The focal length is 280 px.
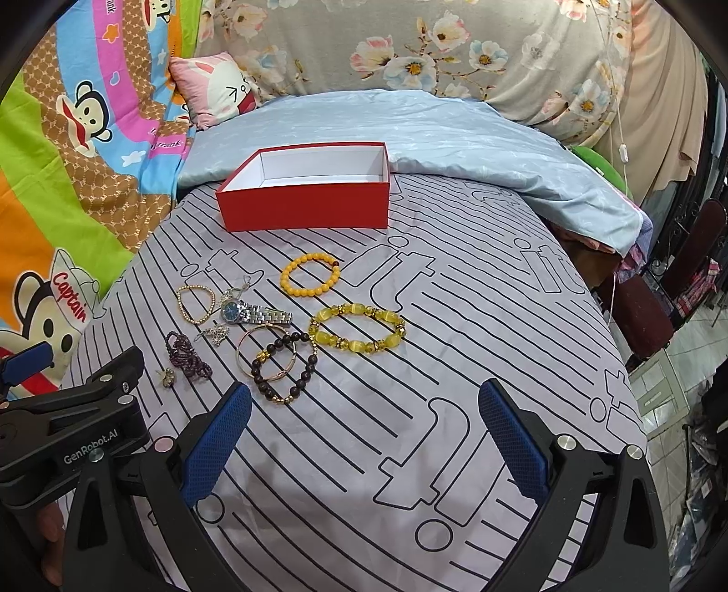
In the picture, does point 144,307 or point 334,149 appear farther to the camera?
point 334,149

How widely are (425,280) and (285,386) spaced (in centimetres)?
17.8

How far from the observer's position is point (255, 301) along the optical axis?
0.28 meters

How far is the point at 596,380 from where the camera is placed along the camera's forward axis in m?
0.21

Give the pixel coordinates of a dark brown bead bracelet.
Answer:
[285,367]

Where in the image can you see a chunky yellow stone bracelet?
(357,328)

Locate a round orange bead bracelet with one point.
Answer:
(310, 276)

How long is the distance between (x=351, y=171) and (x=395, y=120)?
38.8cm

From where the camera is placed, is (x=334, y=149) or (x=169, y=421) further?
(x=334, y=149)

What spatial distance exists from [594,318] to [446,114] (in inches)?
35.00

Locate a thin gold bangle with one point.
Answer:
[239, 357]

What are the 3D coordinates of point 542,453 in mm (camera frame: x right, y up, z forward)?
(51, -42, 61)

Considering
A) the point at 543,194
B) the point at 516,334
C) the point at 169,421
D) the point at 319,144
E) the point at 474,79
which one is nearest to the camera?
the point at 169,421

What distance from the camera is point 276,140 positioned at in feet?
1.79

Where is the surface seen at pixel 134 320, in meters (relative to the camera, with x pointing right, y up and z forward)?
(-0.276, -0.017, 0.253)

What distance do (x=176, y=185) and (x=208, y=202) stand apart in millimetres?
134

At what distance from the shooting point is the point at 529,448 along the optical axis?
6.7 centimetres

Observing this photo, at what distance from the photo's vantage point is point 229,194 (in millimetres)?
316

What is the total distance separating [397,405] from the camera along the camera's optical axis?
20.8 centimetres

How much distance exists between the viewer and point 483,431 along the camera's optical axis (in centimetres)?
18.9

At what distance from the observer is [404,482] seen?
167mm
